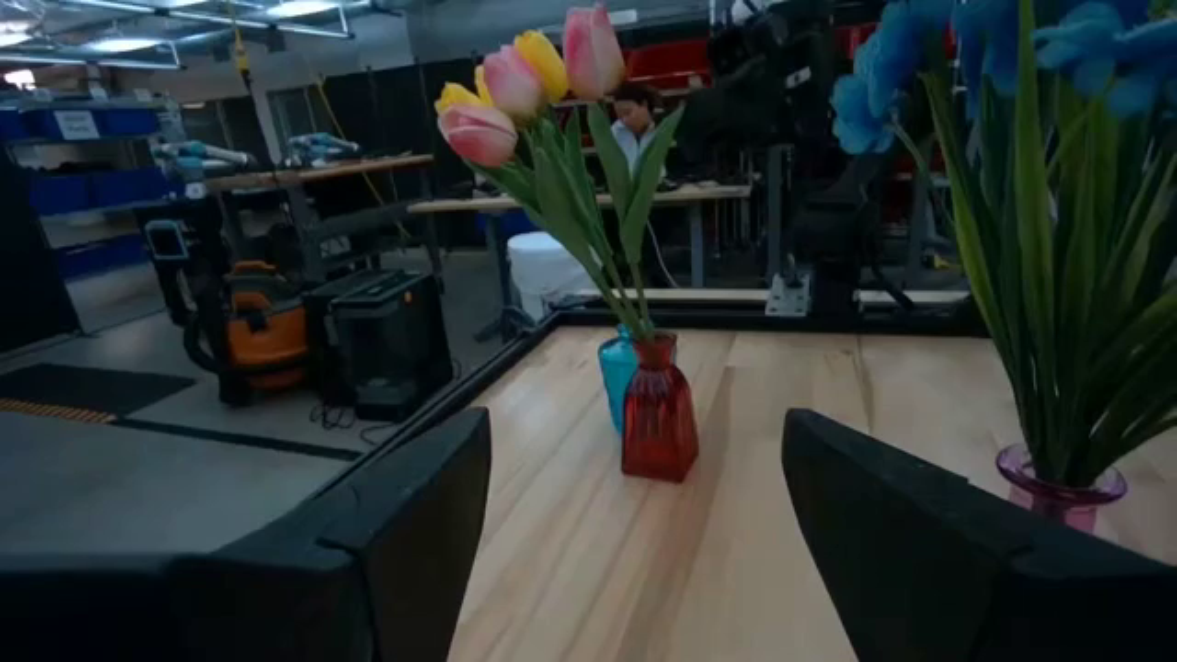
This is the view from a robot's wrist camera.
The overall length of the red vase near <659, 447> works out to 11.6 centimeters.
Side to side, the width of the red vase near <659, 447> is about 5.2 centimeters.
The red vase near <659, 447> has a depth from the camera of 46.1 centimeters.
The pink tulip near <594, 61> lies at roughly 33.8 centimeters from the camera.
